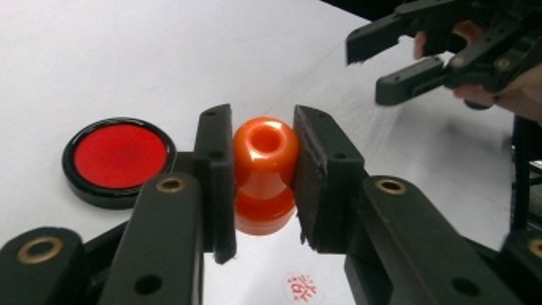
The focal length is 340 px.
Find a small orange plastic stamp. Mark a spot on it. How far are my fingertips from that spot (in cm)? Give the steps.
Where the fingertips would meet: pixel (253, 152), depth ≈ 10.8 cm
Small orange plastic stamp: pixel (264, 138), depth ≈ 10.2 cm
Ahead = object depth − fingertip depth = 10.2 − 10.8 = -0.6 cm
Right of the fingertips ≈ 0.3 cm
Down from the fingertips ≈ -0.4 cm
Distance = √(ahead² + right² + down²) = √((-0.6)² + 0.3² + (-0.4)²) = 0.8 cm
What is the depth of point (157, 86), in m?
0.288
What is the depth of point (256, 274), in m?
0.190
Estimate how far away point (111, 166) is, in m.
0.206
